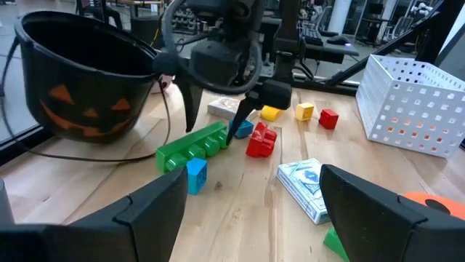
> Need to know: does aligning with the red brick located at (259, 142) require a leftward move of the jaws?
Nope
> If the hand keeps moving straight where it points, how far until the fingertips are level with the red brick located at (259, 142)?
Around 24.4 centimetres
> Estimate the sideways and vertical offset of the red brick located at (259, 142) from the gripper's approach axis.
Right 2.8 centimetres; down 8.3 centimetres
